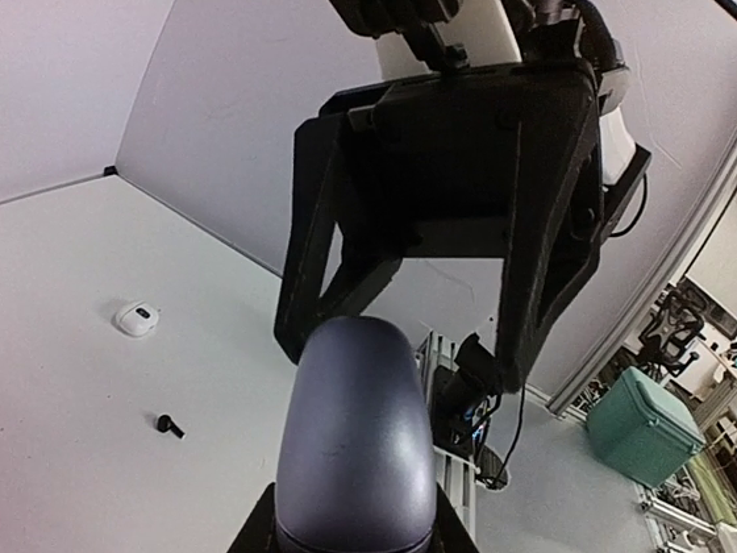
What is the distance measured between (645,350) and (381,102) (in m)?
4.79

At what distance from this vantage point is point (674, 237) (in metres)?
0.71

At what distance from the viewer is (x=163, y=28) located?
70.9 centimetres

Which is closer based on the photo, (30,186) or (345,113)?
(345,113)

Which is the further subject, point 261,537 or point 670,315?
point 670,315

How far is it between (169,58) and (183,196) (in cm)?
27.9

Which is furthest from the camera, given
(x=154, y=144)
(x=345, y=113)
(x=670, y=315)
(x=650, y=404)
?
(x=670, y=315)

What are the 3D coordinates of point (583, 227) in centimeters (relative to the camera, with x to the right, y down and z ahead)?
(6.8, -1.5, 13.1)

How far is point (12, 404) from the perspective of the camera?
0.32 m

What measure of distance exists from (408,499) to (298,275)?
7.2 cm

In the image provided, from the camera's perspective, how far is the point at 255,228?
32.57 inches

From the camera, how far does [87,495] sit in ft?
0.99

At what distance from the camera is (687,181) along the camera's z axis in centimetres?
66.7

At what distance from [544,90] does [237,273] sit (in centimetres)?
68.3

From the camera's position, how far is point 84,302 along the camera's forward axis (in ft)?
1.60

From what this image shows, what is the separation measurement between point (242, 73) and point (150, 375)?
1.789ft

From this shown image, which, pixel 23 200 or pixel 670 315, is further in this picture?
pixel 670 315

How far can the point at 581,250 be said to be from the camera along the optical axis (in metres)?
0.13

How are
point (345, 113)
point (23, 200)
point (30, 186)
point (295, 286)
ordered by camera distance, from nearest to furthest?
1. point (295, 286)
2. point (345, 113)
3. point (23, 200)
4. point (30, 186)

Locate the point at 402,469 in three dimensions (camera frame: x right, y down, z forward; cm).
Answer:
(0.6, 3.2, 7.0)

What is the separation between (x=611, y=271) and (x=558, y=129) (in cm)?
76.7

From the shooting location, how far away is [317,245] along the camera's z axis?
0.425 ft

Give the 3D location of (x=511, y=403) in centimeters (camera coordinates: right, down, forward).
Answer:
(27.2, 24.1, 79.9)
